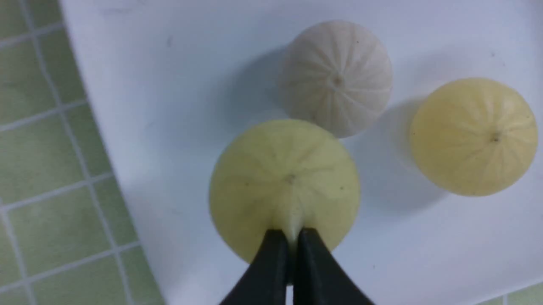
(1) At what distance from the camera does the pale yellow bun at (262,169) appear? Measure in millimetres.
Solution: About 118 mm
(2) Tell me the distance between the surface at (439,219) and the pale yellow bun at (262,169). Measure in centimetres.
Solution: About 12.5 cm
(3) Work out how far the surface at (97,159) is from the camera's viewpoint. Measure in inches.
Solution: About 7.8 in
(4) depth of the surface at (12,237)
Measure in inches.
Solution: About 7.9 in
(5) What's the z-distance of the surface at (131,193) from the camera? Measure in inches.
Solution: About 7.2 in
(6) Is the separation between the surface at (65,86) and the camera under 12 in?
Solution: Yes
